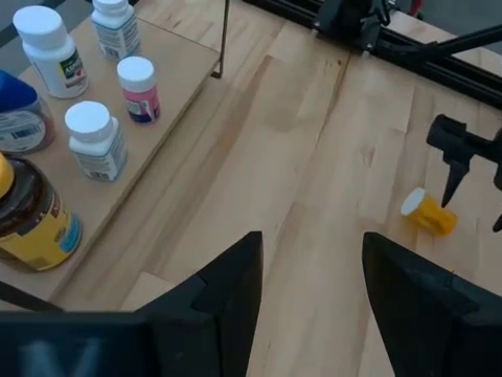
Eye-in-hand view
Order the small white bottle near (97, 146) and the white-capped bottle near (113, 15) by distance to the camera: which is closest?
the small white bottle
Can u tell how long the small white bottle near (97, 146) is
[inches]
3.5 in
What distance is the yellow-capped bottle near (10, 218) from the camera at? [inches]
9.7 in
